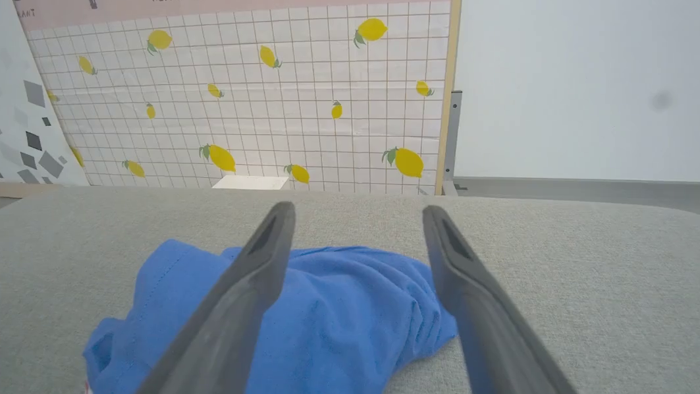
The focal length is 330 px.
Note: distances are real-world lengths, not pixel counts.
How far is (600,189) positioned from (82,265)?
1269 millimetres

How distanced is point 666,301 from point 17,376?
0.504m

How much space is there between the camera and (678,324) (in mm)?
247

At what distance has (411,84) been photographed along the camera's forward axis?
78.0cm

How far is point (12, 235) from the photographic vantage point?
1.262ft

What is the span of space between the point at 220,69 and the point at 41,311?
0.725 m

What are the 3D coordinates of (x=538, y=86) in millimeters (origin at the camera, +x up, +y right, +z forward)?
(311, 531, 898)

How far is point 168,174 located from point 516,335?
1.162 m

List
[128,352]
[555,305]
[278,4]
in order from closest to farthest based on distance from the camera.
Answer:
[128,352] < [555,305] < [278,4]

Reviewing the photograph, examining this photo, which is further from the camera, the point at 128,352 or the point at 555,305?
the point at 555,305

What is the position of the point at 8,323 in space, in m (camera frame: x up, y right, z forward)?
(-0.107, -0.287, 0.258)

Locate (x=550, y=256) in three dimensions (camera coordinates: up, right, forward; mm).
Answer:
(-58, 196, 319)

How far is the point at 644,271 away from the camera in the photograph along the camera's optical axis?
29.9 centimetres

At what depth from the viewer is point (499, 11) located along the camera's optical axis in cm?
82.4

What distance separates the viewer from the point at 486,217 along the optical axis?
38.4 centimetres

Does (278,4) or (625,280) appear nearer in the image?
(625,280)

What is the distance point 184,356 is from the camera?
5.9cm

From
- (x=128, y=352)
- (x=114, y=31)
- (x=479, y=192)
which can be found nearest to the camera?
(x=128, y=352)

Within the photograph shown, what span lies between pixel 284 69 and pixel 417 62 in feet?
1.095

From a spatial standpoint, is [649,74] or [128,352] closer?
[128,352]

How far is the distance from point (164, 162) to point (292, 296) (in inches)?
40.11

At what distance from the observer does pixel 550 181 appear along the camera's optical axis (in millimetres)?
1025

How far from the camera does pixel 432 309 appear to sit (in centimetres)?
21.4
